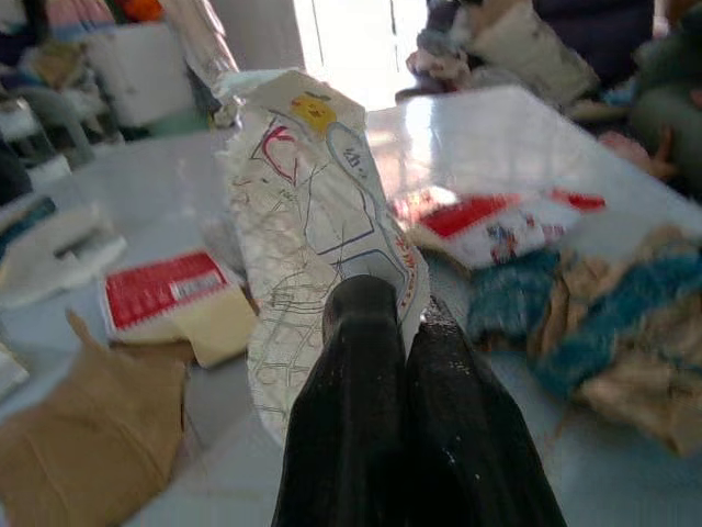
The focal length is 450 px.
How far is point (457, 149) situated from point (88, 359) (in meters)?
0.461

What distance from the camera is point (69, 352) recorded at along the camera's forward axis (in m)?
0.297

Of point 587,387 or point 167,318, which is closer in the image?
point 587,387

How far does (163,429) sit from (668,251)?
282 mm

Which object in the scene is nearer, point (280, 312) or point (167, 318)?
point (280, 312)

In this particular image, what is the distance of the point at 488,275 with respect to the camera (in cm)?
28.5

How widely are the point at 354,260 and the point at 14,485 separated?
0.618ft

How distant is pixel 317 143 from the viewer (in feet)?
0.396

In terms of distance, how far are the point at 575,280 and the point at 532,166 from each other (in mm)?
258

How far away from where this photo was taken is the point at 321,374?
0.066m

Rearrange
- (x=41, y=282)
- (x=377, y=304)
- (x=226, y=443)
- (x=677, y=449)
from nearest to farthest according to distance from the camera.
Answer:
(x=377, y=304)
(x=677, y=449)
(x=226, y=443)
(x=41, y=282)

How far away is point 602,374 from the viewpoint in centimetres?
18.3

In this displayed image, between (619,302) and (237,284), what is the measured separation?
237 mm

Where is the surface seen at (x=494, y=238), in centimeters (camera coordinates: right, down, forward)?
(9.6, -1.5, 30.5)

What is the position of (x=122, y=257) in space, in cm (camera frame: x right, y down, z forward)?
(-22.4, -0.2, 42.4)

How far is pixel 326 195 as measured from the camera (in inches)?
4.78

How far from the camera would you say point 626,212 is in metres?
0.359

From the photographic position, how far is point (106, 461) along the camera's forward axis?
0.203m

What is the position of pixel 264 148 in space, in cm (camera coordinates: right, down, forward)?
(-2.8, -3.4, 13.7)

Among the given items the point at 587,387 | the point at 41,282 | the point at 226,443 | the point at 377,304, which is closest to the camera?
the point at 377,304

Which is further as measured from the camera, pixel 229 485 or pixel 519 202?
pixel 519 202

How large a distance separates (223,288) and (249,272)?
0.538 ft

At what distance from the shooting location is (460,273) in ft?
1.005
